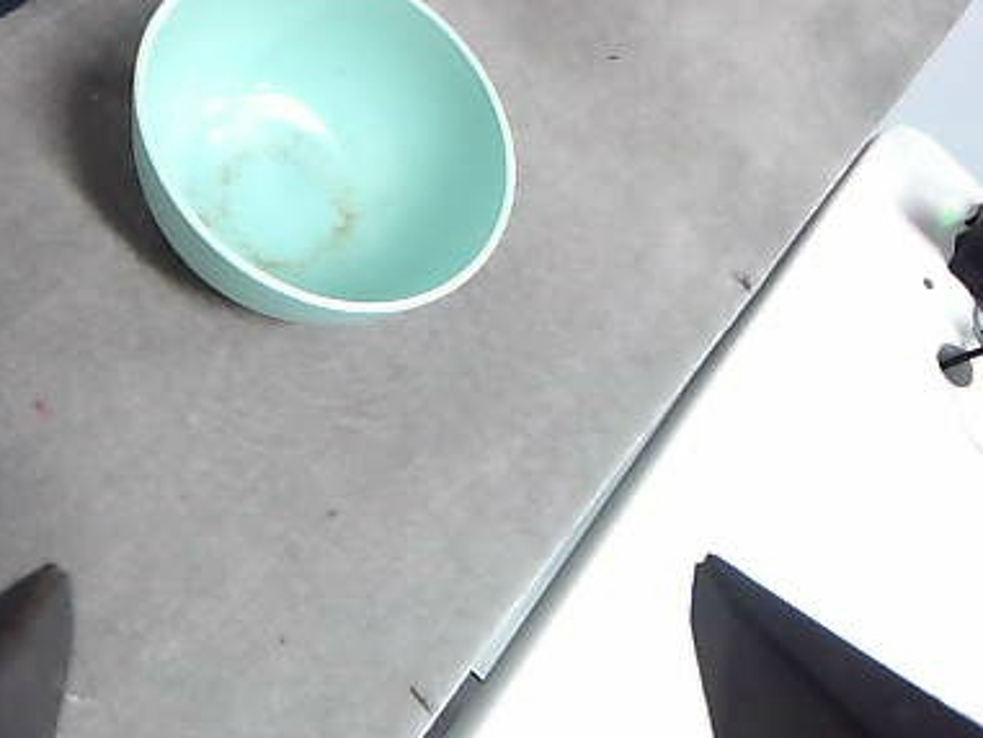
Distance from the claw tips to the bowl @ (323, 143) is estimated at 11.7 in.
